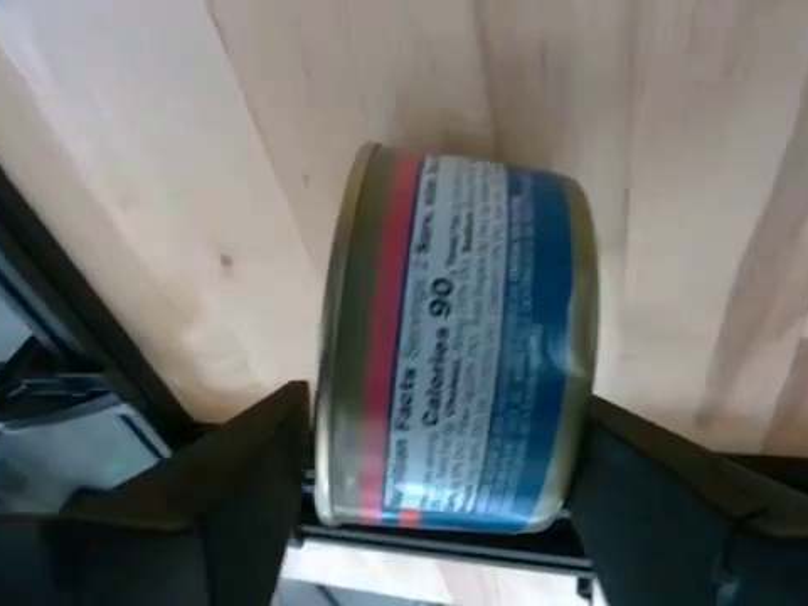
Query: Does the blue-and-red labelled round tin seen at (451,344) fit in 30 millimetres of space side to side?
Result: No.
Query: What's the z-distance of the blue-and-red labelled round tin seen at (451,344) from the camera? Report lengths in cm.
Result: 8.3
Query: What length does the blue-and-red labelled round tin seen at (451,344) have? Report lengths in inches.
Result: 2.6
